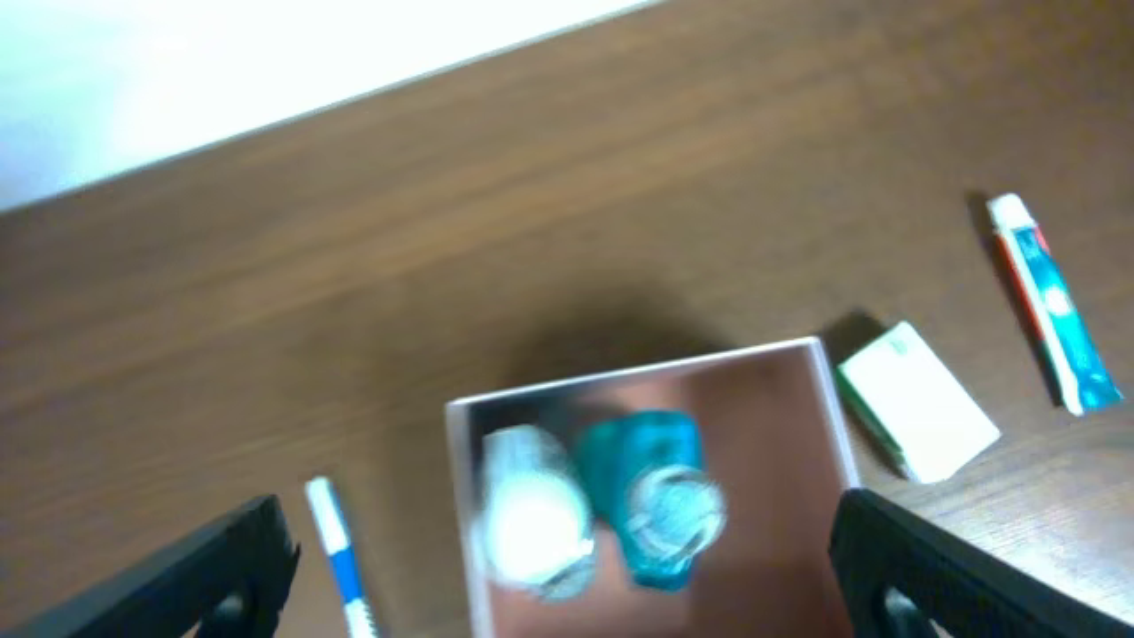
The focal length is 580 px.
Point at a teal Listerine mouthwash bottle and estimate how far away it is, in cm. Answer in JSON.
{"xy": [656, 497], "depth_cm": 21.2}
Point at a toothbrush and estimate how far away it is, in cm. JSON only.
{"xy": [321, 493], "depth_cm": 37.2}
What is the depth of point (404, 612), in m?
0.363
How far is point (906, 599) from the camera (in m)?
0.078
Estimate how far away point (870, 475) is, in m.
0.369
